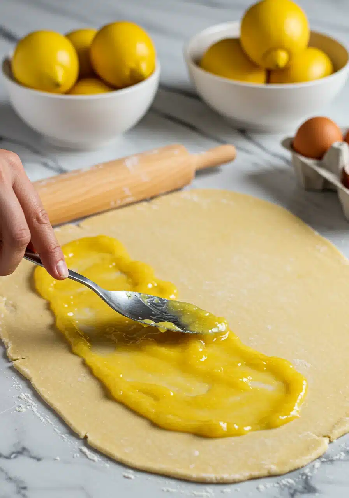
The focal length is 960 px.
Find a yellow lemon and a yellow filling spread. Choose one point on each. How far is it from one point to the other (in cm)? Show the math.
Yellow lemon: pixel (45, 62), depth: about 101.2 cm
Yellow filling spread: pixel (168, 357), depth: about 83.6 cm
Offset across the image: about 31.9 cm
Depth offset = 101.2 - 83.6 = 17.6 cm
Straight-line distance = sqrt(offset across the image^2 + depth offset^2) = sqrt(31.9^2 + 17.6^2) = 36.4 cm
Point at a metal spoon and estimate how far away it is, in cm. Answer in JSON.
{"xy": [131, 302], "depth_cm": 86.4}
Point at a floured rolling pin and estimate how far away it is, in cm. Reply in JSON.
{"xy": [125, 180], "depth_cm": 101.3}
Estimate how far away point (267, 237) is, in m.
0.982
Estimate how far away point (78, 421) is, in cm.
79.1
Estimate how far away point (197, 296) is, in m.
0.905
